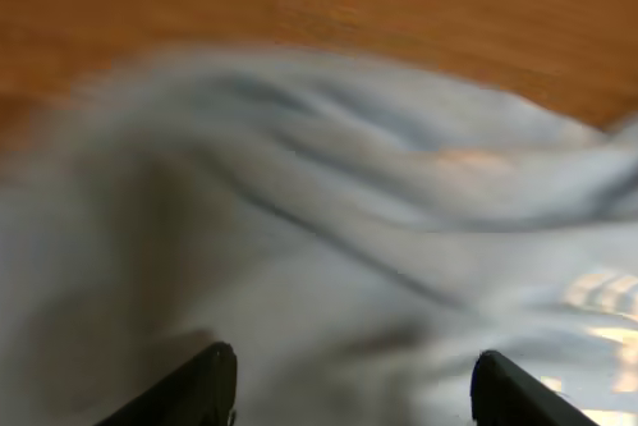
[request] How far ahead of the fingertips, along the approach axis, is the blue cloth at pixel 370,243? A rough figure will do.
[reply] 3 centimeters.
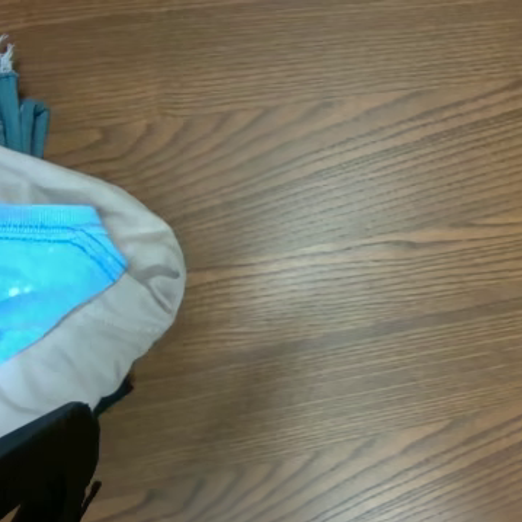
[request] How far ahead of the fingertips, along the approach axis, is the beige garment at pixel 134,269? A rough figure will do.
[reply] 19 centimeters.
